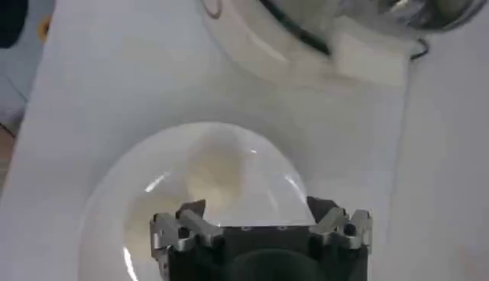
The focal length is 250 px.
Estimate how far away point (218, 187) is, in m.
0.352
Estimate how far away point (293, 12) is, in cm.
22.1
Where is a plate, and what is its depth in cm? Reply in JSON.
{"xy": [209, 161], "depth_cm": 34.5}
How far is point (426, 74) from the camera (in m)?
0.483
